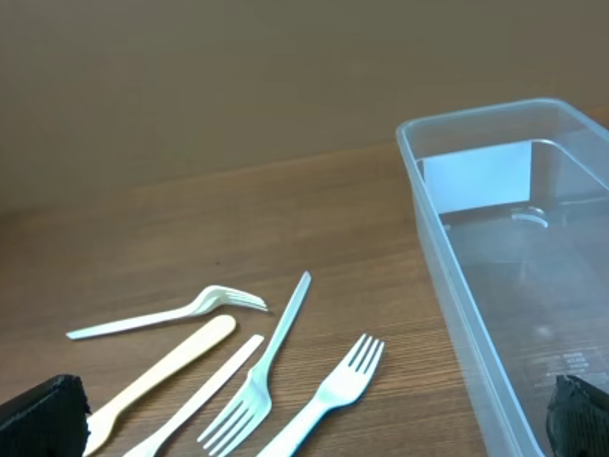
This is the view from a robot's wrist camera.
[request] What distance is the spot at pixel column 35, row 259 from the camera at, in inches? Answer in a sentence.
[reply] Seen from the camera, the spot at pixel column 35, row 259 lies at a depth of 21.0 in.
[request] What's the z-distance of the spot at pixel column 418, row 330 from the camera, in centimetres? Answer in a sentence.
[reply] The z-distance from the camera to the spot at pixel column 418, row 330 is 33.2 cm.
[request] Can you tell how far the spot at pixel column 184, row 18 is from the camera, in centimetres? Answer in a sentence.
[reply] From where the picture was taken, the spot at pixel column 184, row 18 is about 53.2 cm away.
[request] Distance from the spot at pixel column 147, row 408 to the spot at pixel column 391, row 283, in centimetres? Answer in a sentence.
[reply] The actual distance between the spot at pixel column 391, row 283 and the spot at pixel column 147, row 408 is close to 19.7 cm.
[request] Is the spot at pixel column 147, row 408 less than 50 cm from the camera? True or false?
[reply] True.
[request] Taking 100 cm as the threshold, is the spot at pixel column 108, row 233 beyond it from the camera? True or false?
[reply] False.
